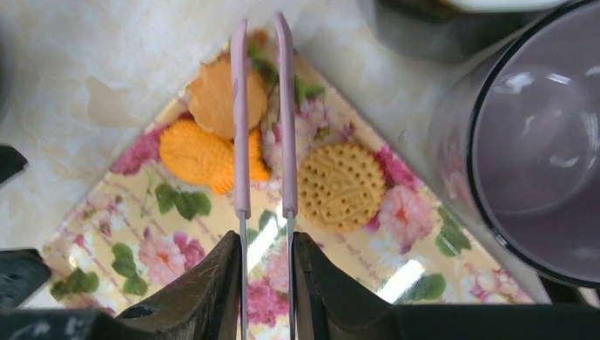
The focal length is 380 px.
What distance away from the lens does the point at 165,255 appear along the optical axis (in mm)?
228

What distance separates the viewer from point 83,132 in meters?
0.233

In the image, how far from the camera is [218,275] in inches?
3.71

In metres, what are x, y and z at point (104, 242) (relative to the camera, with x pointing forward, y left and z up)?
(0.235, 0.127, -0.047)

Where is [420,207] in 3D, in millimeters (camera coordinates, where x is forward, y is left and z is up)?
(205, -64, -21)

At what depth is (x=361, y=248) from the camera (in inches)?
8.32

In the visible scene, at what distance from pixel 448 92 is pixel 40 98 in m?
0.245

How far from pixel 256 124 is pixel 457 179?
0.112 m

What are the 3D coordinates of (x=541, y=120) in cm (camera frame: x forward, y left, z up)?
(19.1, -11.8, 2.4)

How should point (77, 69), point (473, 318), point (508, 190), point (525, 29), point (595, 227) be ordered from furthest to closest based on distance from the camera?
1. point (77, 69)
2. point (508, 190)
3. point (595, 227)
4. point (525, 29)
5. point (473, 318)

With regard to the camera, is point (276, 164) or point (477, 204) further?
point (276, 164)

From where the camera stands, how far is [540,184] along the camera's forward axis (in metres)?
0.194

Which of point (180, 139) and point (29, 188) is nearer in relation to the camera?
point (180, 139)

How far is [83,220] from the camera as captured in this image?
0.226 metres

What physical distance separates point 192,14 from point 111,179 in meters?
0.107

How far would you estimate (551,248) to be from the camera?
0.457ft

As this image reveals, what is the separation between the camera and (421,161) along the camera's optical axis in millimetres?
207

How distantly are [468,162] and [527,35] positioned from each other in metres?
0.040

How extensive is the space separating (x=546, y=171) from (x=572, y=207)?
2.2 cm

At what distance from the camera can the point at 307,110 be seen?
0.210 metres

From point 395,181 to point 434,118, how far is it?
3.8 centimetres

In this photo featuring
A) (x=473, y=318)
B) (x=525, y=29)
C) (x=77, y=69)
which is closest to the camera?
(x=473, y=318)
